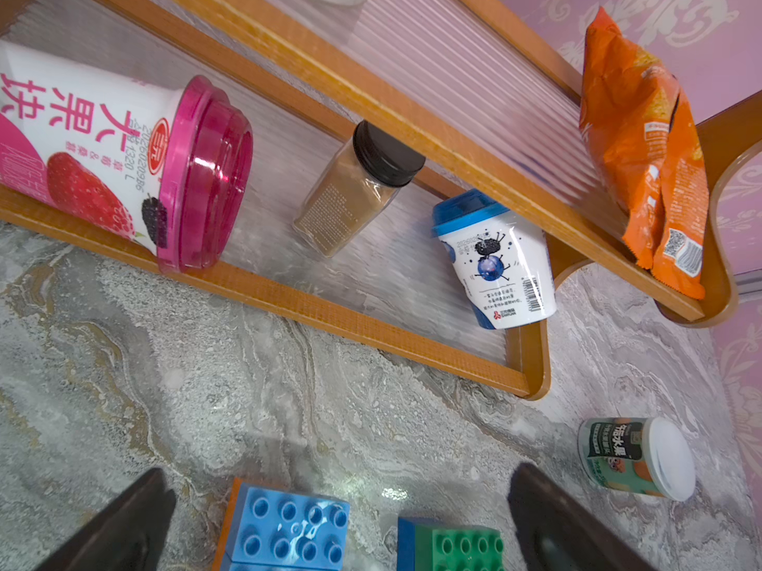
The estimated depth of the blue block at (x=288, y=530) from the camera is nineteen centimetres.
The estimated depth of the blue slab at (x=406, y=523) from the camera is twenty-six centimetres.
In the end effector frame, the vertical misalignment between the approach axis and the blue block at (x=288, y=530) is eleven centimetres down.
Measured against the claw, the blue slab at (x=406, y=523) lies right.
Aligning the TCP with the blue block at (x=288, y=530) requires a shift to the left.
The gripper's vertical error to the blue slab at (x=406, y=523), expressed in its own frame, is seventeen centimetres down.
